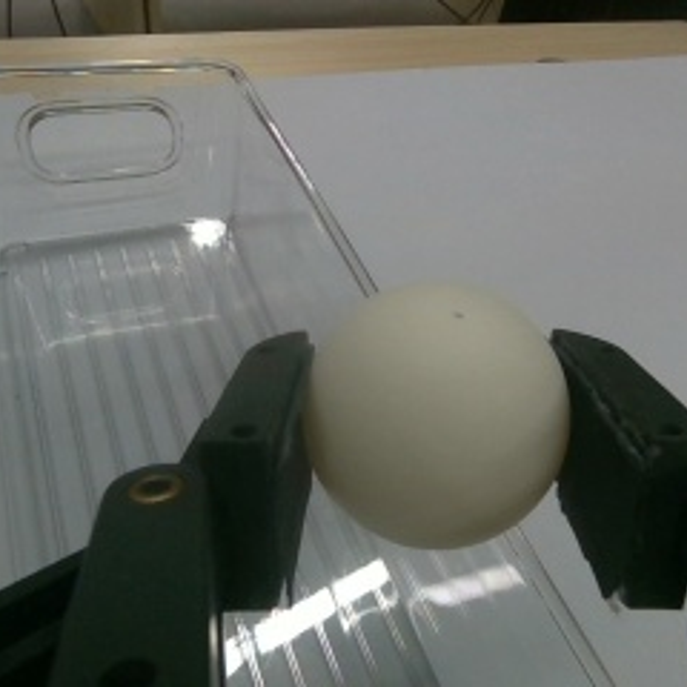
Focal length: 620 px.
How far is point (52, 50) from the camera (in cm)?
37.3
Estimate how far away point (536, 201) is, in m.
0.331
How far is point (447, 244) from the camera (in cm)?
29.3
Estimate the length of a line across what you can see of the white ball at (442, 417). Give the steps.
Physical size ≈ 3.5 cm
Endpoints: (304, 417), (568, 417)
Apparent size = 568 − 304 = 264 px
